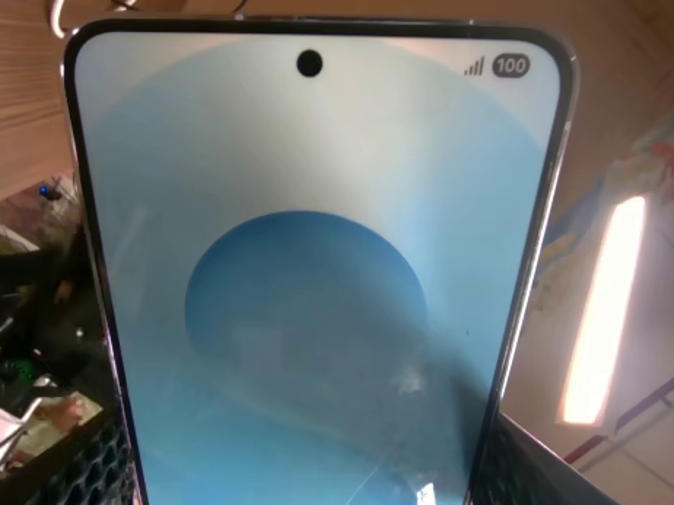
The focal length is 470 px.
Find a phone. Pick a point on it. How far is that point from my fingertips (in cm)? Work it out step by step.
Where the fingertips would meet: pixel (305, 431), depth ≈ 9.5 cm
Phone: pixel (317, 155), depth ≈ 6.6 cm
Ahead = object depth - fingertip depth = 6.6 - 9.5 = -2.9 cm
Right of the fingertips ≈ 0.2 cm
Down from the fingertips ≈ -4.9 cm
Straight-line distance = √(ahead² + right² + down²) = √((-2.9)² + 0.2² + (-4.9)²) = 5.7 cm
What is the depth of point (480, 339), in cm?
7.7
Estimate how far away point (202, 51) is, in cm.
6.2
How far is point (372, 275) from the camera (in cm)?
7.4
